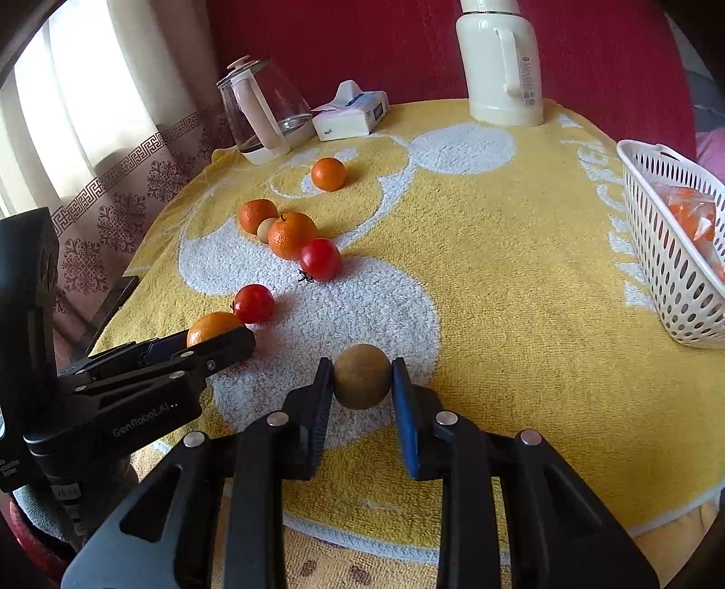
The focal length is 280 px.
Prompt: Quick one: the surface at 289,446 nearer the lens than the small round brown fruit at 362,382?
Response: Yes

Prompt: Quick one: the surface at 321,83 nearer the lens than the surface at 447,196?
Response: No

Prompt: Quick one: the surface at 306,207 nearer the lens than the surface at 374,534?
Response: No

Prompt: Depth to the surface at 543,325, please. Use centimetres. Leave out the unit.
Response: 12.9

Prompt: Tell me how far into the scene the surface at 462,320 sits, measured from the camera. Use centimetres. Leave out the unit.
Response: 14.9

